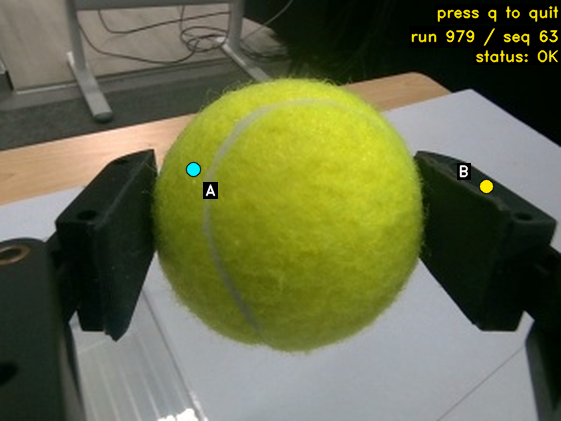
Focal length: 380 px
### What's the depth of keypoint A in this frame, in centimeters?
8.7cm

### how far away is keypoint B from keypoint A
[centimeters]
6.7cm

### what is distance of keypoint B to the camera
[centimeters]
9.0cm

